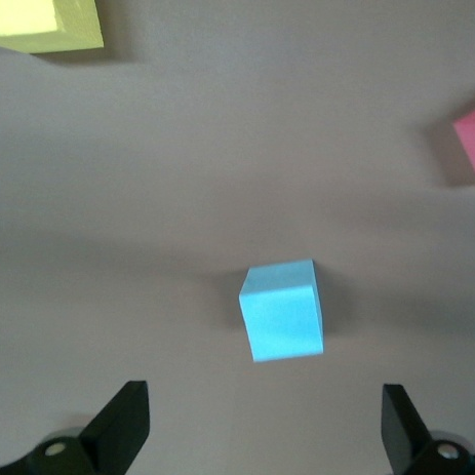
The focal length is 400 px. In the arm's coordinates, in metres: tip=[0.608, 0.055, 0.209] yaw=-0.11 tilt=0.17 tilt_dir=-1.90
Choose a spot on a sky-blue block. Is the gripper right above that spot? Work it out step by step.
Sky-blue block: pixel (279, 298)
Going straight down, the gripper lands at: (289, 250)
Gap right in the image ≈ -0.005 m
Gap up in the image ≈ -0.021 m
Image right, in the arm's axes = (cos(yaw), sin(yaw)) = (cos(-0.11), sin(-0.11)) = (0.994, -0.110)
Image up, in the arm's axes = (-sin(yaw), cos(yaw)) = (0.110, 0.994)
Move = gap right × image right + gap up × image up = -0.005 × (0.994, -0.110) + (-0.021) × (0.110, 0.994) = (-0.007, -0.020) m
Target = tip + move = (0.608, 0.055) + (-0.007, -0.020) = (0.601, 0.035) m
Length of the move = √((-0.007)² + (-0.020)²) = 0.021 m
Lined up (within 0.02 m)? 0.021 ≥ 0.02, so no
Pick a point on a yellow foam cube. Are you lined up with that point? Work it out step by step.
Yellow foam cube: pixel (27, 26)
Going straight down, the gripper lands at: (289, 250)
Gap right in the image ≈ -0.166 m
Gap up in the image ≈ 0.172 m
Image right, in the arm's axes = (cos(yaw), sin(yaw)) = (cos(-0.11), sin(-0.11)) = (0.994, -0.110)
Image up, in the arm's axes = (-sin(yaw), cos(yaw)) = (0.110, 0.994)
Move = gap right × image right + gap up × image up = -0.166 × (0.994, -0.110) + 0.172 × (0.110, 0.994) = (-0.146, 0.189) m
Target = tip + move = (0.608, 0.055) + (-0.146, 0.189) = (0.462, 0.244) m
Length of the move = √((-0.146)² + 0.189²) = 0.239 m
Lined up (within 0.02 m)? 0.239 ≥ 0.02, so no
